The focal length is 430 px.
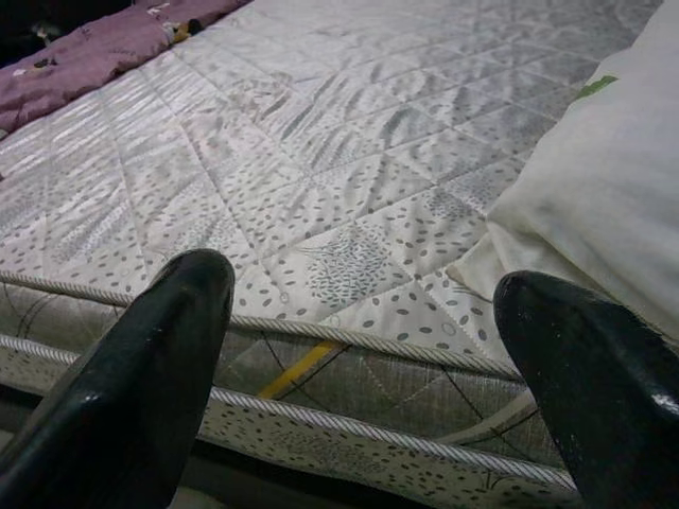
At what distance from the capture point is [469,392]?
0.284m

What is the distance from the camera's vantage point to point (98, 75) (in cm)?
89.0

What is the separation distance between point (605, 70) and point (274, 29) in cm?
90.3

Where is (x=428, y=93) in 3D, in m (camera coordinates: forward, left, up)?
(0.611, -0.124, 0.231)

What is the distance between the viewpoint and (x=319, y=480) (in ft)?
1.446

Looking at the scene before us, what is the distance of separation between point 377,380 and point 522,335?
0.229 meters

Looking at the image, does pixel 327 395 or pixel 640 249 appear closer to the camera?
pixel 640 249

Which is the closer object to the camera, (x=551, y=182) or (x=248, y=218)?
(x=551, y=182)

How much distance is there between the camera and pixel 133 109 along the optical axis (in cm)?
74.5

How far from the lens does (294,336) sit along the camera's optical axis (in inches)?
12.92

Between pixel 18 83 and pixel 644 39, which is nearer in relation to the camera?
pixel 644 39

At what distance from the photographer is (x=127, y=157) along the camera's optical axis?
0.601 metres

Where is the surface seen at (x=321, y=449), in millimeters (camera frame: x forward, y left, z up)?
(380, 18, -173)

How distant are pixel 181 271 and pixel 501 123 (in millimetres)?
517

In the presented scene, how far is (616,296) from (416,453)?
17.9 cm

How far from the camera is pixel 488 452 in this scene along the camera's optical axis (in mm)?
294

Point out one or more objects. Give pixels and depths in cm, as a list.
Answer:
- purple blanket [97, 48]: 104.7 cm

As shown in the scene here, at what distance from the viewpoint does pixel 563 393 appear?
75 mm
